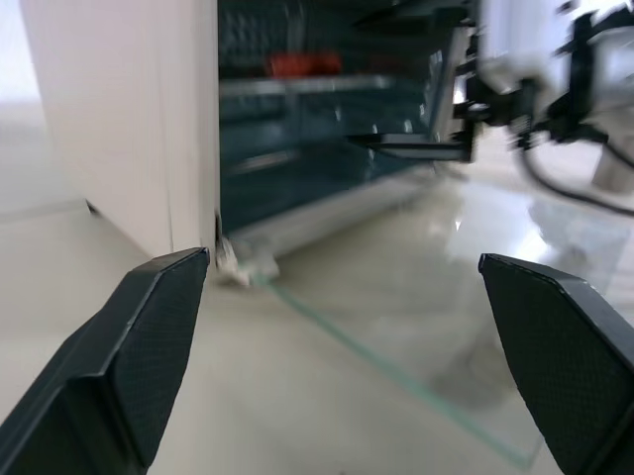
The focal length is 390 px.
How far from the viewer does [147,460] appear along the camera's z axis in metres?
0.07

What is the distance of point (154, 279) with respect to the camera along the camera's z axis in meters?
0.07

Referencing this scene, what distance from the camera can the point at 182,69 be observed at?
151mm

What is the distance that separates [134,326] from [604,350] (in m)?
0.07

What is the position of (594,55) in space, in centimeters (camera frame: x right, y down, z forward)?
(15.2, -10.0, 21.0)

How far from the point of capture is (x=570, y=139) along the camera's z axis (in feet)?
0.77

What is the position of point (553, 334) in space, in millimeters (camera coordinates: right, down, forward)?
(44, 18, 72)

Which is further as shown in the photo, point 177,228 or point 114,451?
point 177,228

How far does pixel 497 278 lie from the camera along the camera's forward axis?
0.09m

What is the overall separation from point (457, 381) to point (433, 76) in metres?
0.25

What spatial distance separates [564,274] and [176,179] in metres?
0.16

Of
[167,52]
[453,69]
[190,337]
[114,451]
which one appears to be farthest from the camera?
[453,69]

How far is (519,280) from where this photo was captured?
0.09 metres

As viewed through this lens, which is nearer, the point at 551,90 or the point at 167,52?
the point at 167,52

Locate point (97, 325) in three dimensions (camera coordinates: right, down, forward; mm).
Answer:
(-36, 14, 63)

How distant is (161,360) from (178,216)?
134 mm

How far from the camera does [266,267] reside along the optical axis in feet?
0.69

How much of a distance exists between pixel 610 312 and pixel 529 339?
1.6cm

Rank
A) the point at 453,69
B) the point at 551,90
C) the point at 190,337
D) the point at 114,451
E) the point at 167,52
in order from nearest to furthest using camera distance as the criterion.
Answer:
the point at 114,451
the point at 190,337
the point at 167,52
the point at 551,90
the point at 453,69

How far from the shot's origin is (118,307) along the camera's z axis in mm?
66

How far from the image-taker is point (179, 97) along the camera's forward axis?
0.519 feet

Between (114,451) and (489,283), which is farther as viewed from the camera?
(489,283)
